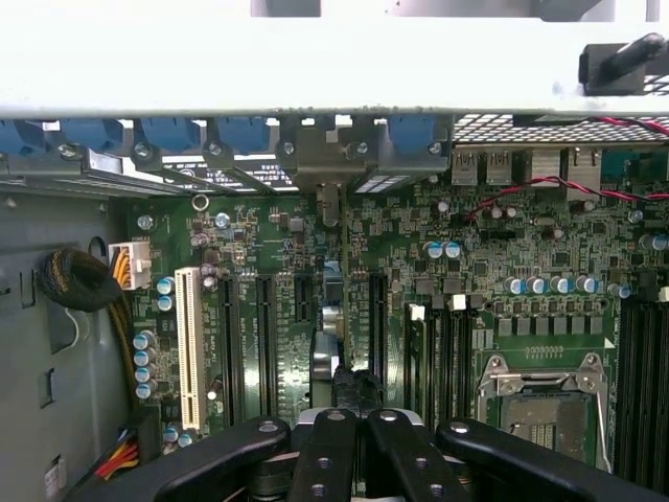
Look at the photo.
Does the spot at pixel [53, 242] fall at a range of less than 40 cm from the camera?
Yes.

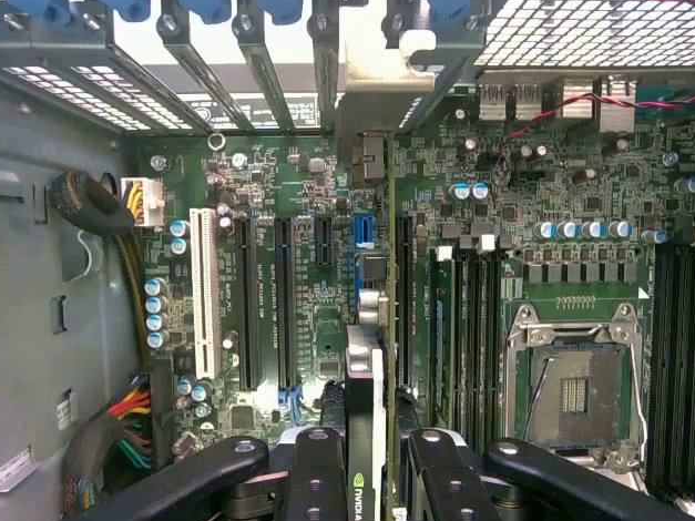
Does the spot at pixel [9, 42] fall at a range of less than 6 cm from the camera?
No.

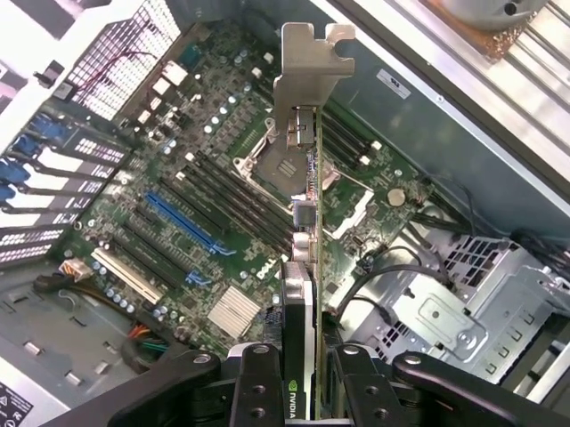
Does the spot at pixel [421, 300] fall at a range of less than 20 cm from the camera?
No.

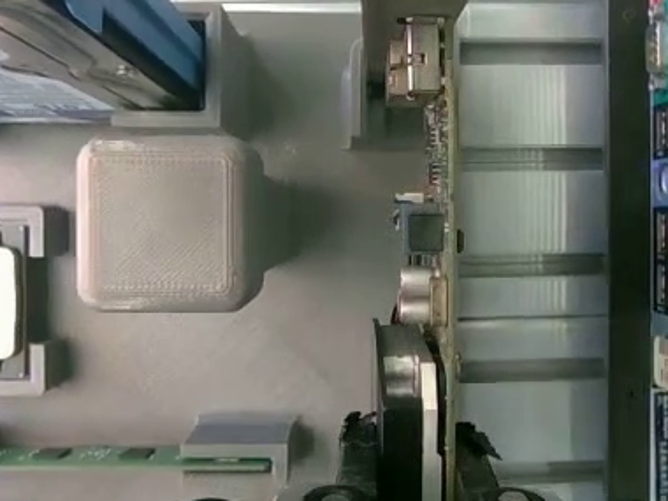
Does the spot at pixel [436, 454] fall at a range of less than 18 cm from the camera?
Yes.

